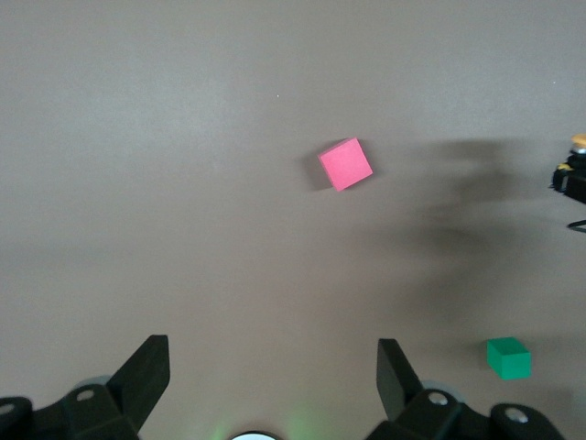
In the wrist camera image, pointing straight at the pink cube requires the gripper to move up.
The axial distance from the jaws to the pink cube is 373 millimeters.
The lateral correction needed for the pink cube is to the right.
